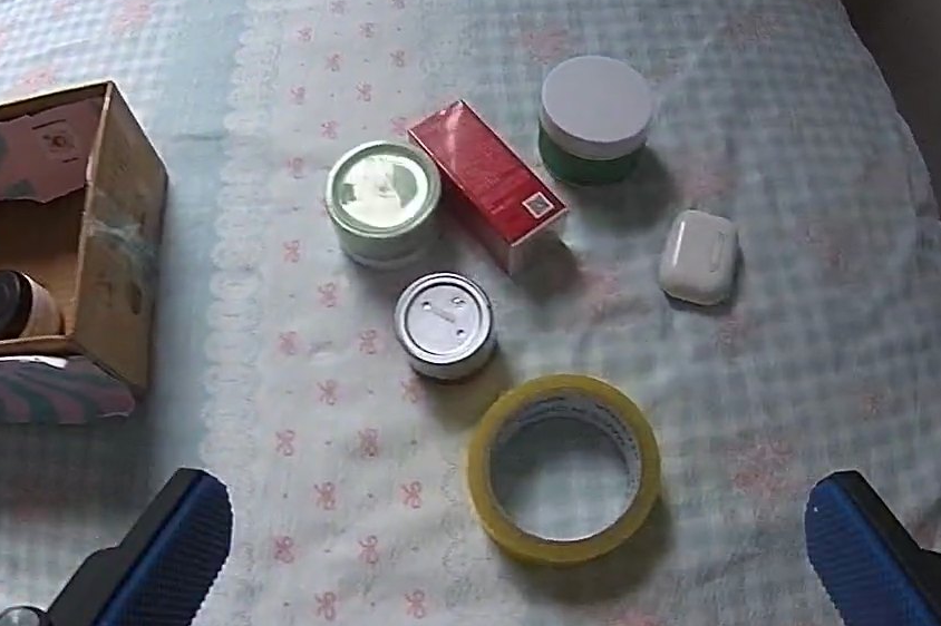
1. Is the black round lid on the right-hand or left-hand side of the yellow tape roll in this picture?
left
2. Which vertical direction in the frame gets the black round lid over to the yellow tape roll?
down
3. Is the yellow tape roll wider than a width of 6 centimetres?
yes
